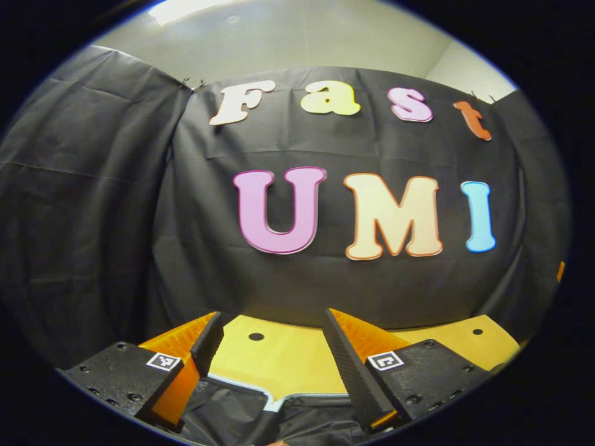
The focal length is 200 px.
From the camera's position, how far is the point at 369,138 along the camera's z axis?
0.556 m

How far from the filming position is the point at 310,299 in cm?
60.3

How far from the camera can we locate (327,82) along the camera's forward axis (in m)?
0.596

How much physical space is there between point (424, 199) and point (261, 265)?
573 millimetres

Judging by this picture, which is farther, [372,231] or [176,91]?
[176,91]

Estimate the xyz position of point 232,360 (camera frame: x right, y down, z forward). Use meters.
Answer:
(-0.159, 0.421, 0.388)

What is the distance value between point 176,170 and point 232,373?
34.29 inches

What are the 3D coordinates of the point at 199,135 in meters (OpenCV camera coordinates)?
(-0.404, -0.431, 0.699)

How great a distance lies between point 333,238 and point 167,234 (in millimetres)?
657

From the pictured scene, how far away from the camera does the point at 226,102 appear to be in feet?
2.256

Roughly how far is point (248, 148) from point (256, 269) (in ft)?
1.588

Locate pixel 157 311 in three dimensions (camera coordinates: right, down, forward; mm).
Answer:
(-610, 452, 633)

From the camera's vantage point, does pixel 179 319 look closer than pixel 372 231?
No

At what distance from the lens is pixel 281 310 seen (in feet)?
2.091

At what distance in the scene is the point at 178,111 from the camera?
27.49 inches

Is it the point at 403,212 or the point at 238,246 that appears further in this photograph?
the point at 238,246

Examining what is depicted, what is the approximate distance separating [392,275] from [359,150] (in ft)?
1.441

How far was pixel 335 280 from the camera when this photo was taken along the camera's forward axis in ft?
1.891

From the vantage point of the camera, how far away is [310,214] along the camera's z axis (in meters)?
0.579

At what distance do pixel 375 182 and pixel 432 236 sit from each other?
0.254m

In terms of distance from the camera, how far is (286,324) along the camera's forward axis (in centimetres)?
62.1
